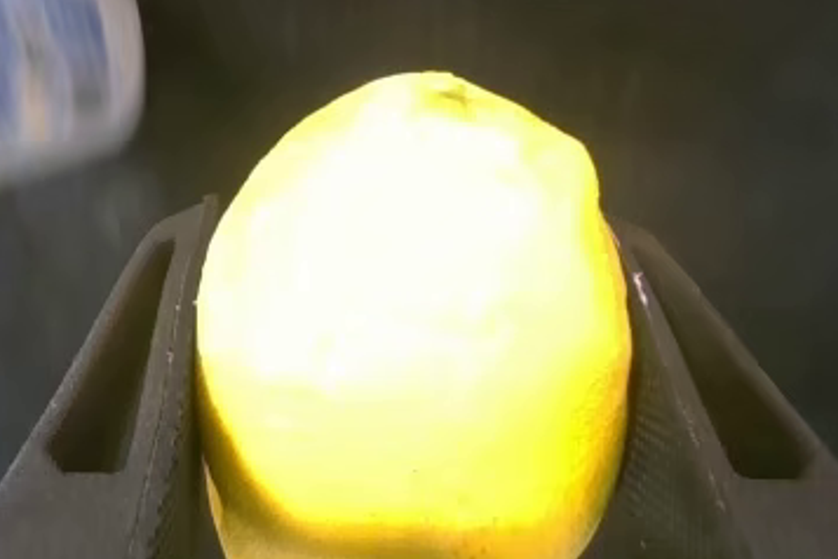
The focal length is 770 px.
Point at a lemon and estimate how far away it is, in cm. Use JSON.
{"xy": [416, 337], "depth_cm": 8.0}
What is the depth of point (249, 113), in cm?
22.3
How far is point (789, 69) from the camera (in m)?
0.204
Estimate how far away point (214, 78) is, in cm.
22.1
